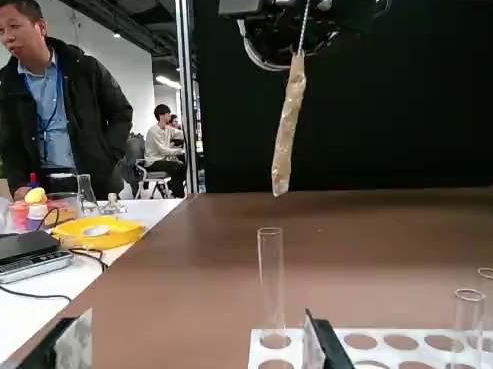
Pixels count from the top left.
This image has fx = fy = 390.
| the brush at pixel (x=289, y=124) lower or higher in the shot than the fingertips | higher |
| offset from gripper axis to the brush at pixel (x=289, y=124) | right: 6.5 cm, up: 9.0 cm |
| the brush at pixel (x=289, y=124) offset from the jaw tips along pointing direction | 18.5 cm |
